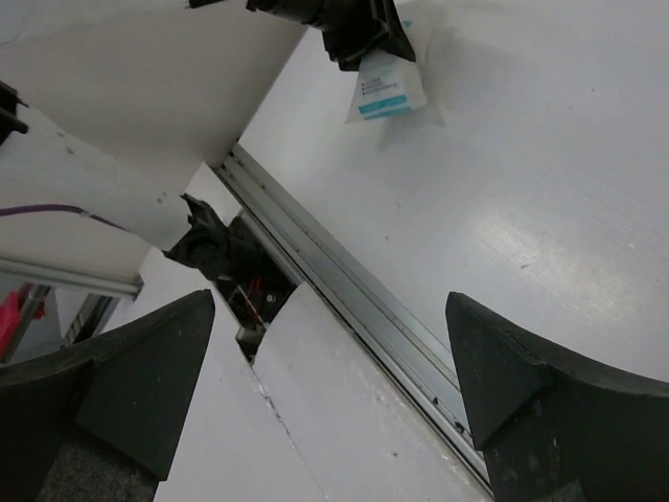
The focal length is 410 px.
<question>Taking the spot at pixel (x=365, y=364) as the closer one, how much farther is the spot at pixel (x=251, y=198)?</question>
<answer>24 centimetres</answer>
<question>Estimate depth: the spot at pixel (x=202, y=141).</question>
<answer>77 centimetres</answer>
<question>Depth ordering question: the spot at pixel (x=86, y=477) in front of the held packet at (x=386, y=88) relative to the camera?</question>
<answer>yep</answer>
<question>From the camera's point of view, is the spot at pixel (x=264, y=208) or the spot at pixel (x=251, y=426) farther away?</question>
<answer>the spot at pixel (x=264, y=208)</answer>
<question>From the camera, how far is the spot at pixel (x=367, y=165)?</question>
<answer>54 centimetres</answer>
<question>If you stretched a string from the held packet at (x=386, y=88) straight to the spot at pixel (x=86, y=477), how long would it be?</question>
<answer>49 centimetres</answer>
